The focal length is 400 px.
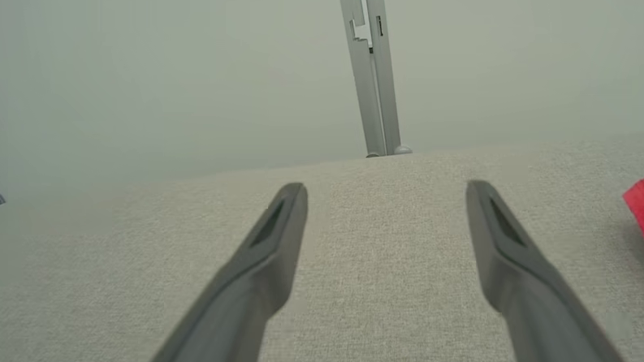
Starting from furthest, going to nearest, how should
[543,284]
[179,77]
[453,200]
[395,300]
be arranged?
[179,77] > [453,200] > [395,300] > [543,284]

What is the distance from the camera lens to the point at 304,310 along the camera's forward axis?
29.6 cm

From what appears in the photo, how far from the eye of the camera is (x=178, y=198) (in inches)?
19.67

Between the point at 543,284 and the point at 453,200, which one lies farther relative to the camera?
the point at 453,200

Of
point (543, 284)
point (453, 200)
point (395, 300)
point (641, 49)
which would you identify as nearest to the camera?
point (543, 284)

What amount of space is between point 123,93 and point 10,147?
350 millimetres

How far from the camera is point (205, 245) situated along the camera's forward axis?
39.3 centimetres

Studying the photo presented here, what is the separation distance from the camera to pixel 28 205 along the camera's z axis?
584 mm

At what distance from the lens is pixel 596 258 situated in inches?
10.74

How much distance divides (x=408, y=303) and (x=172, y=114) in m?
0.632

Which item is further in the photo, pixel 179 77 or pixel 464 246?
pixel 179 77

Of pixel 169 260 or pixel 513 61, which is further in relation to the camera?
pixel 513 61

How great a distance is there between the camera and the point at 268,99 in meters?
0.706

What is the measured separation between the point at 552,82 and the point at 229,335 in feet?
2.132

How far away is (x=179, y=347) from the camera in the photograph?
0.068 m

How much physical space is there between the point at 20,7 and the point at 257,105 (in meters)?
0.458

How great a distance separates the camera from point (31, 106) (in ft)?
2.776

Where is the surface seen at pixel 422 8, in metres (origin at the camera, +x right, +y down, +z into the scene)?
(0.150, -0.259, 0.570)

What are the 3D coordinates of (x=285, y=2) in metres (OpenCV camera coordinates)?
(-0.057, -0.279, 0.617)

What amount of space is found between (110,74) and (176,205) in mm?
418

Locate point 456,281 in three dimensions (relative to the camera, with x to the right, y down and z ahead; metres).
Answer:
(0.098, 0.073, 0.283)

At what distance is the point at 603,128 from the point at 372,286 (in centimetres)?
53.3

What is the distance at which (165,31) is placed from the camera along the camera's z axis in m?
0.692
